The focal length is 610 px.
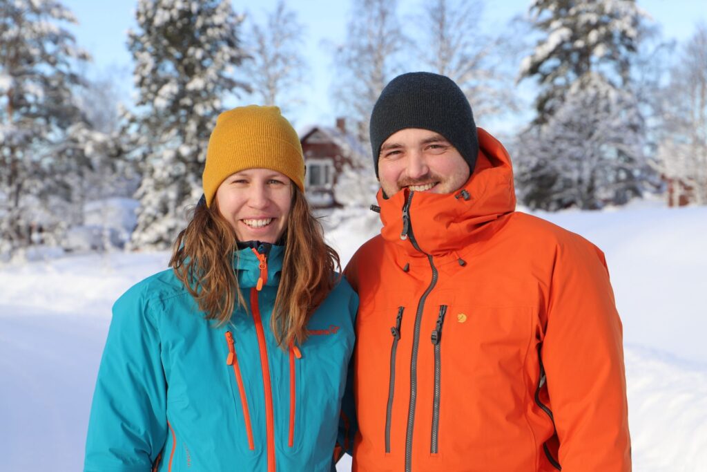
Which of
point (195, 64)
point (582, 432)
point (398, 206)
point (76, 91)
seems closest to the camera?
point (582, 432)

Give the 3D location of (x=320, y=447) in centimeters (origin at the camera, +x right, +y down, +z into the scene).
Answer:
(-11, 67, 195)

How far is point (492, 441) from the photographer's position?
6.08 ft

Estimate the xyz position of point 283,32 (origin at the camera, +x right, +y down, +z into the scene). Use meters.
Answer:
(-2.55, -7.38, 22.34)

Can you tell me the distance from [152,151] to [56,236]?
413 centimetres

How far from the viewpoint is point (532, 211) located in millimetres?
19531

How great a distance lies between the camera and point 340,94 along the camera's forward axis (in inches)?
713

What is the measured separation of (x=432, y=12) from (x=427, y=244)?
650 inches

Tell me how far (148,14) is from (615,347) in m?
21.2

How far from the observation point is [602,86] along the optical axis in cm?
2436

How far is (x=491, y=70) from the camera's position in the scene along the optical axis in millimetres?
16984

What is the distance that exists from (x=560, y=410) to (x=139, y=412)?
4.20 ft

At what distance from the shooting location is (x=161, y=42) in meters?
20.2

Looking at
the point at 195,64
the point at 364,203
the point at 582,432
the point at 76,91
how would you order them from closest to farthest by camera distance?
the point at 582,432 < the point at 364,203 < the point at 195,64 < the point at 76,91

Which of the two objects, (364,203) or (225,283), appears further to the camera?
(364,203)

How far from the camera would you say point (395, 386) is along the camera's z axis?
6.58 ft

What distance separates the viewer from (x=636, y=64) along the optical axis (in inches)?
1079

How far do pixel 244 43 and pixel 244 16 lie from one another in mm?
928

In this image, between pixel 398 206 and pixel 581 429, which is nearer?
pixel 581 429

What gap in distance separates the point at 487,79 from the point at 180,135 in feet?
32.9

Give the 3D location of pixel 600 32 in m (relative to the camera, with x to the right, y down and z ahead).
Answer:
(10.03, -8.25, 24.98)

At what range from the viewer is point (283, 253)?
6.98 feet

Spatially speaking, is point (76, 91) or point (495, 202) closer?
point (495, 202)
